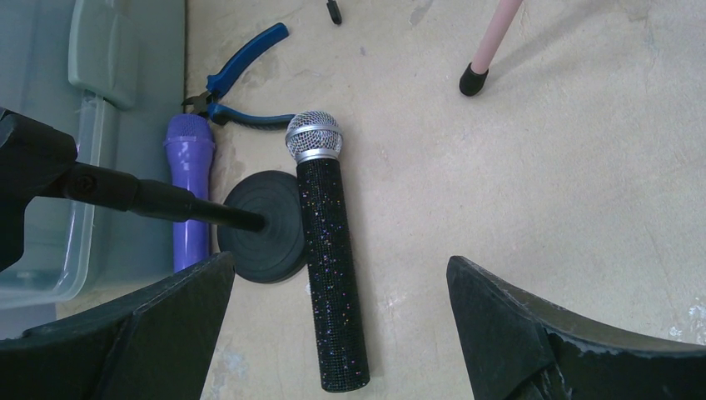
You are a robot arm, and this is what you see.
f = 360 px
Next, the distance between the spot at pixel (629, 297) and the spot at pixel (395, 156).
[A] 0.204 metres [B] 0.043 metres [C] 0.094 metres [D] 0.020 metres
[A]
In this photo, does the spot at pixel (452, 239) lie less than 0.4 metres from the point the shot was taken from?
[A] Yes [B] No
[A]
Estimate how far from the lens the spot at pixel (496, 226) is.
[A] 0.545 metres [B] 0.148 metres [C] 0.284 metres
[C]
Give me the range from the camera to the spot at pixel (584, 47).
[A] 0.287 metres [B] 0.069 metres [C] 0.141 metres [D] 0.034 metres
[A]
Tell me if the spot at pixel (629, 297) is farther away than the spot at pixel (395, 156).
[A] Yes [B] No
[B]
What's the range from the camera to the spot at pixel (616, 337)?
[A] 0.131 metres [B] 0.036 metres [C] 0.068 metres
[C]
